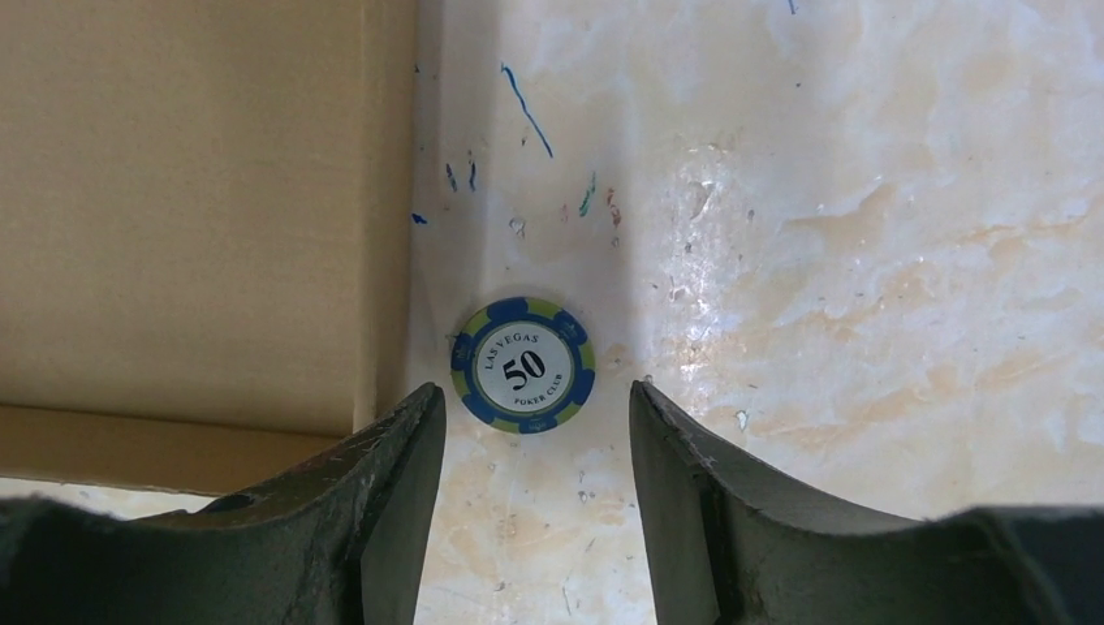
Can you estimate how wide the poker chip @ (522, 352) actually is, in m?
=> Around 0.040 meters across.
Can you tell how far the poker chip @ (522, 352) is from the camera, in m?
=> 0.156 meters or so.
